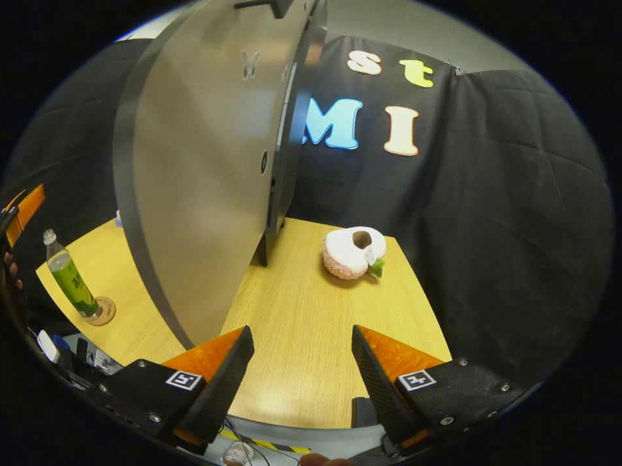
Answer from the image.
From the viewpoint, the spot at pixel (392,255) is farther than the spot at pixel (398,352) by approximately 0.546m.
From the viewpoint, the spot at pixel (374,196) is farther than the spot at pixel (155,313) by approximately 0.560m.
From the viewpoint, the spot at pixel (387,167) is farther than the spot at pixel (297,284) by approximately 0.348m.
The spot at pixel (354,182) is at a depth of 0.836m.
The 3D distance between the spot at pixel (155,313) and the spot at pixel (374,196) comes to 0.883m.
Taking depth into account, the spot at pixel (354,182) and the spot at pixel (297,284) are 0.575m apart.
